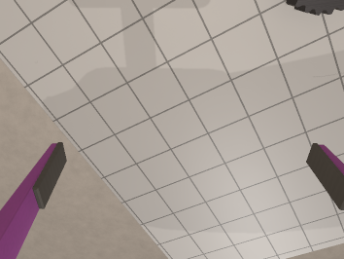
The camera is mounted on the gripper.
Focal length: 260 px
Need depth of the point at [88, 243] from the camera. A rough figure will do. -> 1.60 m
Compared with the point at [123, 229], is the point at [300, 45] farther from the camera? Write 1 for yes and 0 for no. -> 0
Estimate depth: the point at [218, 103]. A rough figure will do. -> 0.17 m
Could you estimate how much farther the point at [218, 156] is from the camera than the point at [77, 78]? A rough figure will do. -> 0.03 m
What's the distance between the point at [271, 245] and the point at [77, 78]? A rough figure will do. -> 0.21 m
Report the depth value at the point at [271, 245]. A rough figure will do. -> 0.24 m
